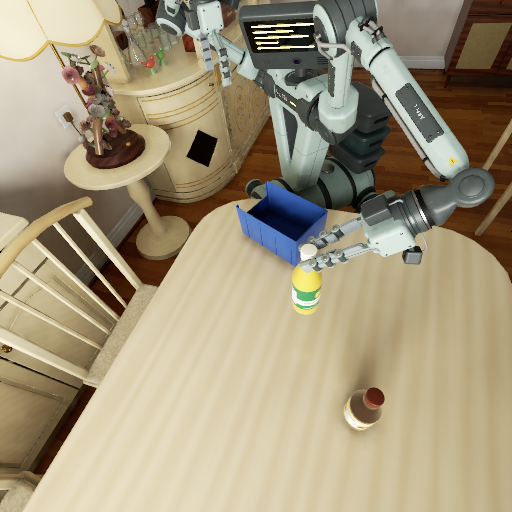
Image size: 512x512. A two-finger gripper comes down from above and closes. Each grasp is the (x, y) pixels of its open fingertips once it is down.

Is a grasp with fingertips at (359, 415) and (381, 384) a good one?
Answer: Yes

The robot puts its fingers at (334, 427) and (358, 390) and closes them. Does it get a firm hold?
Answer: No

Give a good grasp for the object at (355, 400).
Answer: [[352, 384], [387, 422]]

